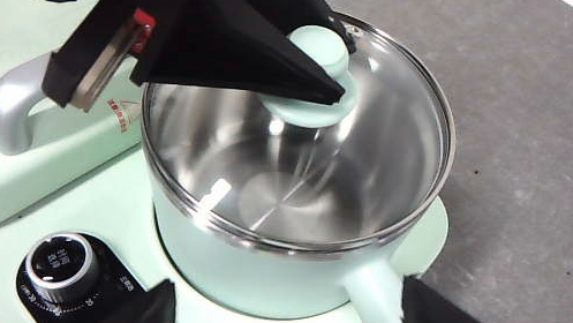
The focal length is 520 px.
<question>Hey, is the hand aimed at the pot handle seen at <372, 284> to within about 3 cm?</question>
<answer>no</answer>
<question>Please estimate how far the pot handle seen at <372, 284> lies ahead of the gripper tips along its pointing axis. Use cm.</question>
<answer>10.2 cm</answer>
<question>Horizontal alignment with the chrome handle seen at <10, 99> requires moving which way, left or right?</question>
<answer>left</answer>
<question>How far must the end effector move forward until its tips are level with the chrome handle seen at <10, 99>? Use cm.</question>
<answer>16.2 cm</answer>
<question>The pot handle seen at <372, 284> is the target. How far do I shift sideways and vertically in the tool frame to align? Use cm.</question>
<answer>3.9 cm to the right / 6.5 cm down</answer>
